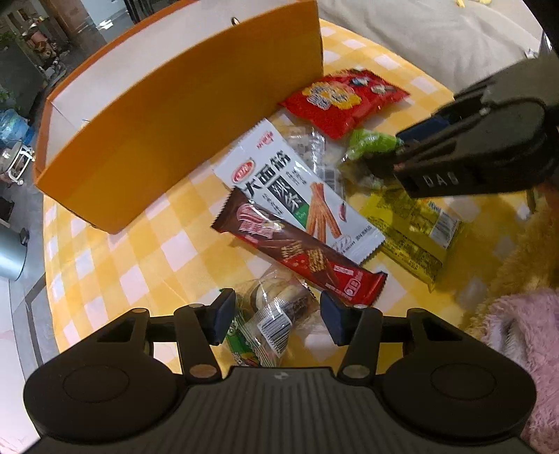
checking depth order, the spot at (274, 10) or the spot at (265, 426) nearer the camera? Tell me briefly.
The spot at (265, 426) is the nearer one.
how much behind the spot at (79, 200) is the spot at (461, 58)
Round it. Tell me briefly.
Around 0.14 m deeper.
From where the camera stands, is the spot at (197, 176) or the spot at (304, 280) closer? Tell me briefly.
Closer: the spot at (304, 280)
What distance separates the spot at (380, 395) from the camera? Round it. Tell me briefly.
That's 0.05 m.
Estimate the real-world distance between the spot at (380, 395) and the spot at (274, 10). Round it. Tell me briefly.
Roughly 0.25 m in a straight line.
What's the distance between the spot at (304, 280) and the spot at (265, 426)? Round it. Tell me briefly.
The distance is about 0.13 m.
